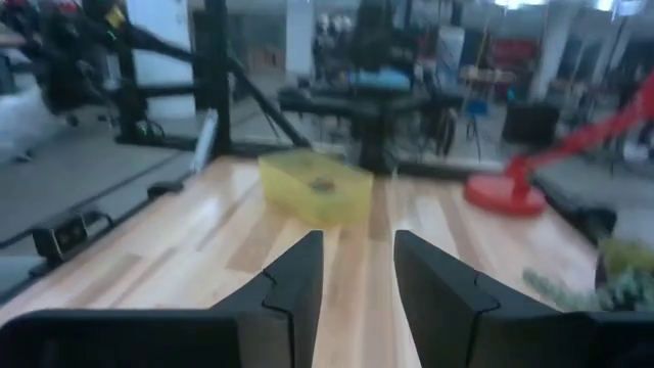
Who's farther from the camera here, pixel (275, 237) or pixel (263, 157)? Answer in a sentence.
Between pixel (275, 237) and pixel (263, 157), the greater distance from the camera belongs to pixel (263, 157).

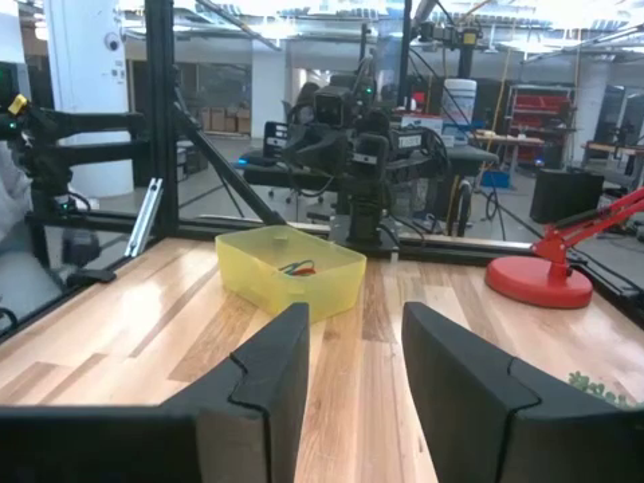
Who's farther from the camera here, pixel (167, 213) or pixel (542, 122)? Answer in a sentence.
Between pixel (167, 213) and pixel (542, 122), the greater distance from the camera belongs to pixel (542, 122).

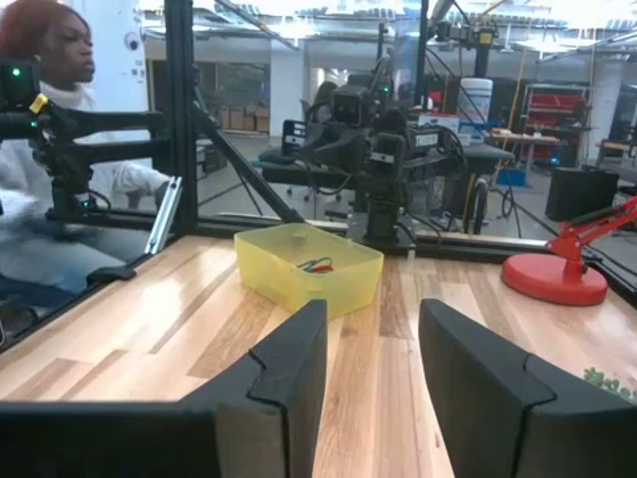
Who's farther from the camera here, pixel (566, 308) or pixel (166, 376)? Answer in a sentence.
Between pixel (566, 308) and pixel (166, 376), the greater distance from the camera belongs to pixel (566, 308).

